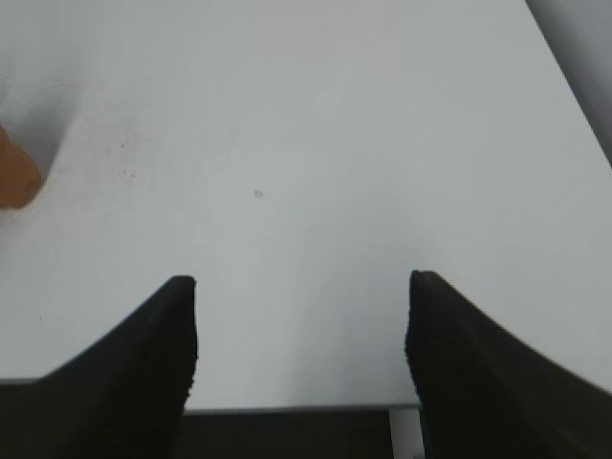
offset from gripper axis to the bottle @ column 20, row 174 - left 240 mm, down 67 mm
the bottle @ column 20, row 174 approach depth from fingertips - 295 mm
